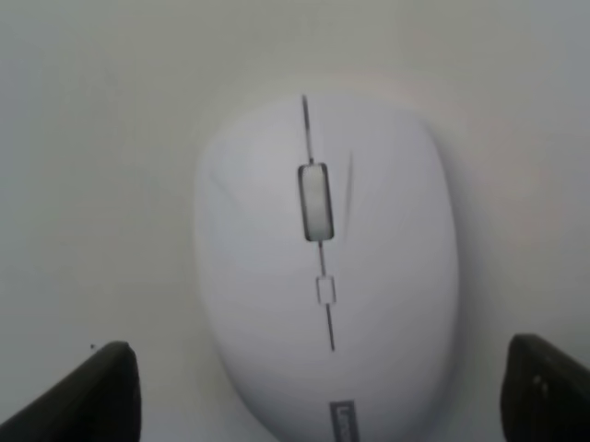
Question: The spot at pixel (x=499, y=150) is how far from the camera? [cm] Digits only.
Answer: 13.0

Question: From this vantage point, how far off is the mouse at (x=324, y=258)? [cm] Digits only.
Answer: 11.7

Question: the depth at the spot at pixel (x=17, y=218)? [cm] Digits only.
Answer: 14.6

